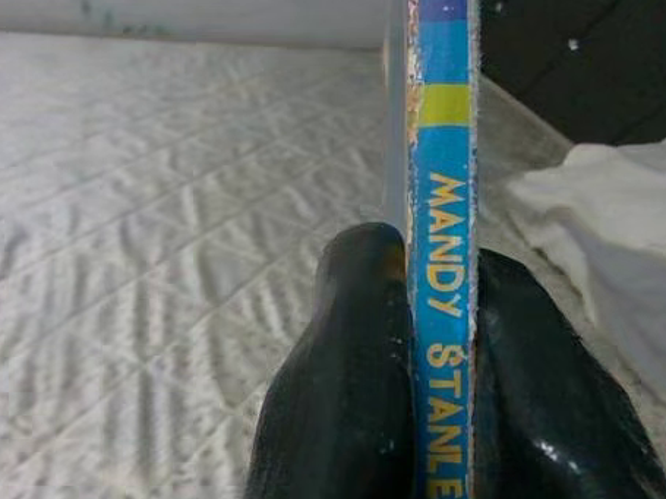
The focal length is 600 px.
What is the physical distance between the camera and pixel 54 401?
1.686ft

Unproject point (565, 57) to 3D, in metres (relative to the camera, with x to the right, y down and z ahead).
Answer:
(0.445, -0.367, 1.080)

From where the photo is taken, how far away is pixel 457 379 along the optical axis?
0.219 ft

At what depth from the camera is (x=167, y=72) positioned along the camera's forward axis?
3.670 feet

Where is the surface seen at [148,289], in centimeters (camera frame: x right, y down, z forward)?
(-19.0, 4.1, 63.7)

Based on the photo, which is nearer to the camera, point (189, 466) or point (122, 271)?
point (189, 466)

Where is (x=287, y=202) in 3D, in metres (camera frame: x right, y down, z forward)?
(-0.059, -0.063, 0.804)

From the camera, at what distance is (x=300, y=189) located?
83.7 cm

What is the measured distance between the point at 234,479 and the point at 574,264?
18.17 inches

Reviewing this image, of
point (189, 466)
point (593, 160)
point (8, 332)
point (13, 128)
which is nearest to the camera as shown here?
point (189, 466)

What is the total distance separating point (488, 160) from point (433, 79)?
37.95 inches

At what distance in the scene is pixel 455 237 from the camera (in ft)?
0.223

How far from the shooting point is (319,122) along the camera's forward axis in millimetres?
1027

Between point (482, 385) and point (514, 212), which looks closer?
point (482, 385)

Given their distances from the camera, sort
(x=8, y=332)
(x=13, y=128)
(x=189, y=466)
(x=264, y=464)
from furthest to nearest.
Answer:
(x=13, y=128) → (x=8, y=332) → (x=189, y=466) → (x=264, y=464)

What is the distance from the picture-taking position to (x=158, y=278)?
0.652 metres

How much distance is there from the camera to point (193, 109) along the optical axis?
39.51 inches

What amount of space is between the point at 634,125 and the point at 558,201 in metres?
0.361

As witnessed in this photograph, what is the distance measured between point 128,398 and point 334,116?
67.2cm

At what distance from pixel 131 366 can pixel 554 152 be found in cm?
80.9

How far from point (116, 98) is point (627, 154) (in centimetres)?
79.5

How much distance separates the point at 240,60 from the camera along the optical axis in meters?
1.224

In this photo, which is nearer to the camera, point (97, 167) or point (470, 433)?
point (470, 433)
